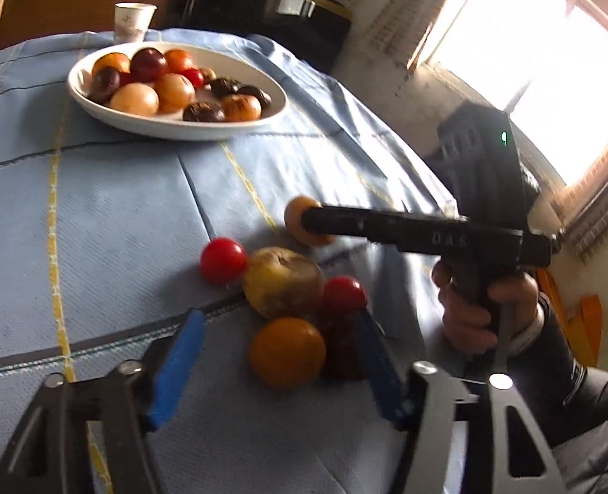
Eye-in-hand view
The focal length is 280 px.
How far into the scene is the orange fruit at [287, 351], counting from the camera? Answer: 12.4 cm
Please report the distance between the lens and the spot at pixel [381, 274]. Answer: 24.0 cm
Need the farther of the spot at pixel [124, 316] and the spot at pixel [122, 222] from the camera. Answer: the spot at pixel [122, 222]
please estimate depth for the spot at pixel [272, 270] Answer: 14.9 cm
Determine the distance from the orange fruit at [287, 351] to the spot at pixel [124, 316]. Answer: 8.9 cm
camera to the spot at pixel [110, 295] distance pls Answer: 12.5 cm
